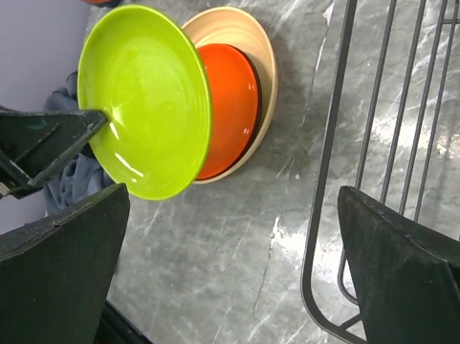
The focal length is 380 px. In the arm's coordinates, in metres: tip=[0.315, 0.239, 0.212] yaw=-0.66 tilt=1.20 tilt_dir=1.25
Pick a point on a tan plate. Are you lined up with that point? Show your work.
Tan plate: at (223, 25)
Spot straight below the gripper: (403, 208)
Error right in the image ≈ -0.177 m
Error up in the image ≈ 0.211 m
Image right, in the arm's axes = (cos(yaw), sin(yaw)) = (cos(-0.66), sin(-0.66)) = (0.790, -0.613)
Image up, in the arm's axes = (-sin(yaw), cos(yaw)) = (0.613, 0.790)
Move = error right × image right + error up × image up = -0.177 × (0.790, -0.613) + 0.211 × (0.613, 0.790) = (-0.010, 0.275) m
Goal = tip + move = (0.315, 0.239) + (-0.010, 0.275) = (0.305, 0.514) m
Distance to move = √((-0.010)² + 0.275²) = 0.275 m
Lined up (within 0.02 m)? 0.275 ≥ 0.02, so no
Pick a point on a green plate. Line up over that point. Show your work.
Green plate: at (140, 71)
Spot straight below the gripper: (403, 208)
Error right in the image ≈ -0.154 m
Error up in the image ≈ 0.111 m
Image right, in the arm's axes = (cos(yaw), sin(yaw)) = (cos(-0.66), sin(-0.66)) = (0.790, -0.613)
Image up, in the arm's axes = (-sin(yaw), cos(yaw)) = (0.613, 0.790)
Move = error right × image right + error up × image up = -0.154 × (0.790, -0.613) + 0.111 × (0.613, 0.790) = (-0.054, 0.182) m
Goal = tip + move = (0.315, 0.239) + (-0.054, 0.182) = (0.261, 0.421) m
Distance to move = √((-0.054)² + 0.182²) = 0.190 m
Lined up before the move (within 0.02 m)? 0.190 ≥ 0.02, so no
